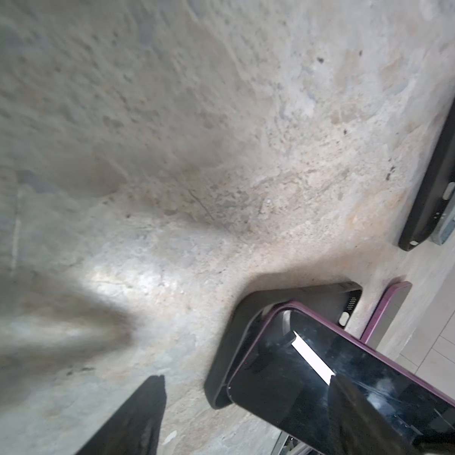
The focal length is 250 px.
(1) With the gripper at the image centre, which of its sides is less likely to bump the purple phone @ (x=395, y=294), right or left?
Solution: left
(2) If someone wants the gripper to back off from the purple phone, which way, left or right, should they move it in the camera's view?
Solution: left
